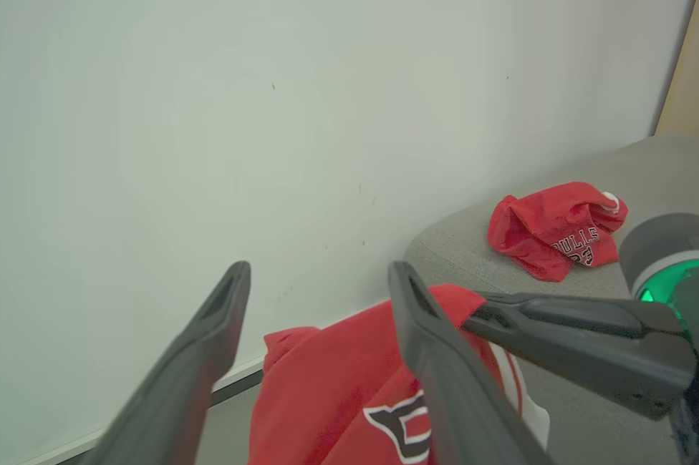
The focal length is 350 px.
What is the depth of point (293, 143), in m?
0.601
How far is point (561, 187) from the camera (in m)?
0.470
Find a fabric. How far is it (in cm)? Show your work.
Location: (550, 228)
Endpoints: (492, 247), (624, 219)
Apparent span = √((624 − 492)² + (247 − 219)²) = 135 px
Real span ≈ 18.3 cm
Depth = focal length × real span / apparent span = 350 × 18.3 / 135 = 47.4 cm
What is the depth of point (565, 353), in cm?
12.9
